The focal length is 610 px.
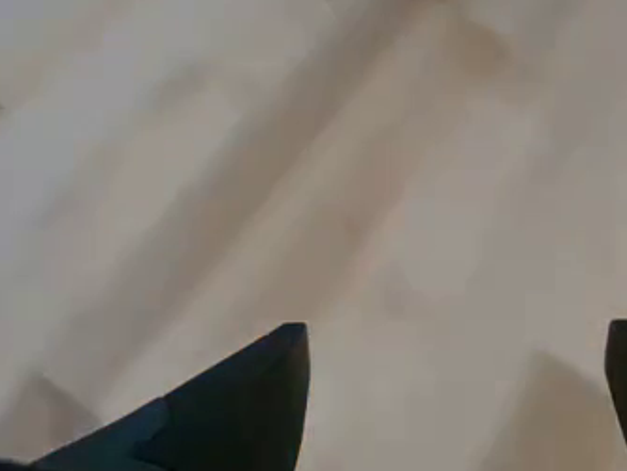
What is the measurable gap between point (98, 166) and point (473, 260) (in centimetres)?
17.8

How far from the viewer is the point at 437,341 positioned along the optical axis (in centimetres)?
25.4

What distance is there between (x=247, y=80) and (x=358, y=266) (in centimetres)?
11.7

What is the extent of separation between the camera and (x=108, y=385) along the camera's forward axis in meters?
0.253

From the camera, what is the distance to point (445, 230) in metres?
0.276

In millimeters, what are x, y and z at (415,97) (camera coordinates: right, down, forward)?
(53, -71, 311)

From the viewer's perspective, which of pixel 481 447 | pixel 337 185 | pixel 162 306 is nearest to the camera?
pixel 481 447

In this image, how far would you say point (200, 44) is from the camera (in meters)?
0.331

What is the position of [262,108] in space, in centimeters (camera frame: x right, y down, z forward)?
(-2.4, -6.3, 31.1)

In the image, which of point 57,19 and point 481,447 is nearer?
point 481,447

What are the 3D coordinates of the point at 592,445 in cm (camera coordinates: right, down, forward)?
(11.2, 8.5, 23.0)

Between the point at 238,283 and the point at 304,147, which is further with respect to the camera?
the point at 304,147

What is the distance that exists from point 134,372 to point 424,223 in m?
0.138

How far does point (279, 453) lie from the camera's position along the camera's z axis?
0.090m

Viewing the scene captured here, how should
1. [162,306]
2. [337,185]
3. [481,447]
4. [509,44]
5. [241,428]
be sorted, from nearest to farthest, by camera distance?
[241,428] → [481,447] → [162,306] → [337,185] → [509,44]

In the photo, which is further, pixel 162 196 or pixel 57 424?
pixel 162 196

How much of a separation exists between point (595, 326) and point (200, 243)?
17.8cm

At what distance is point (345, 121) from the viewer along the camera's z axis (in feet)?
1.004

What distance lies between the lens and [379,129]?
303 mm

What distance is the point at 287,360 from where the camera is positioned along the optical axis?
9.2 centimetres

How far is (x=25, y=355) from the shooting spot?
0.854ft

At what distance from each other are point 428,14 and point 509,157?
101mm
